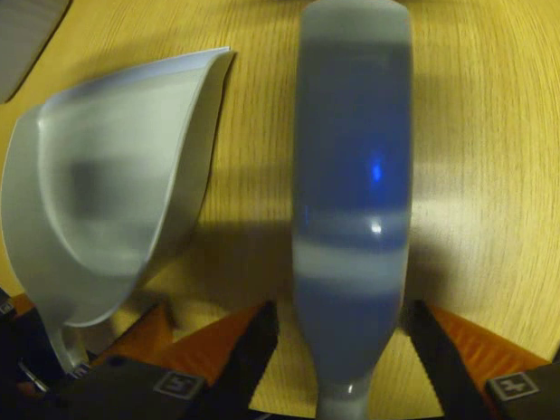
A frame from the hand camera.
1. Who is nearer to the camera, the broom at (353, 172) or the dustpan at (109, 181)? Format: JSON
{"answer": "broom"}
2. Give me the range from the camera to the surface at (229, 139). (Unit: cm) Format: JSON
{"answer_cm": 14.5}
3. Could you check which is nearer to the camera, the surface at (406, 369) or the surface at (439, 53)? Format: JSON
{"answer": "surface at (439, 53)"}
